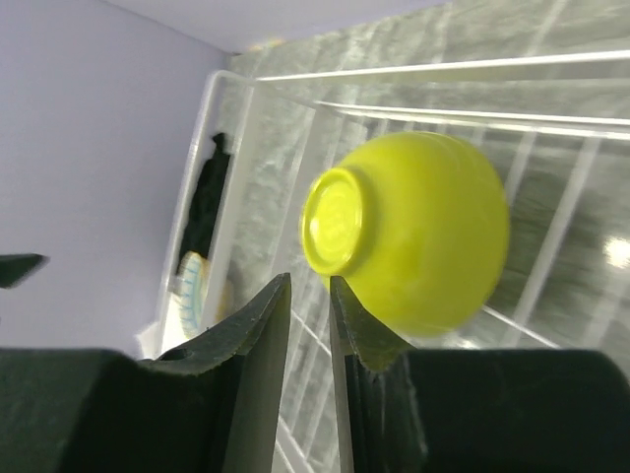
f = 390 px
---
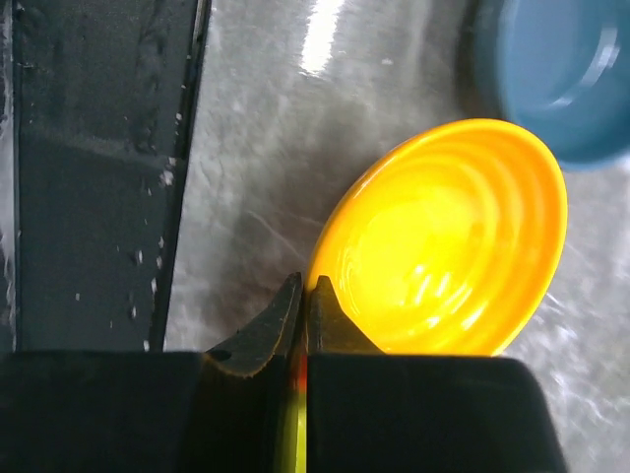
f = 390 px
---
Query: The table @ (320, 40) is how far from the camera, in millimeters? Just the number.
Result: 171
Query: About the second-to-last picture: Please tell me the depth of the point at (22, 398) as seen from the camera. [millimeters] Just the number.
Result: 32
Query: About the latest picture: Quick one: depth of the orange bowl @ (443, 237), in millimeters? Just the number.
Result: 189
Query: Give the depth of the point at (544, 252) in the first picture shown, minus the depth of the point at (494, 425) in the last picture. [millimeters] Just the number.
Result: 171
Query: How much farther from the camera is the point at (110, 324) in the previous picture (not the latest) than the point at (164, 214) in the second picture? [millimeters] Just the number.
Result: 623
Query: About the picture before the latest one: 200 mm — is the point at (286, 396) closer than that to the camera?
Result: No
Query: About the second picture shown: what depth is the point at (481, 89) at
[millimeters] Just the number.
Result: 179
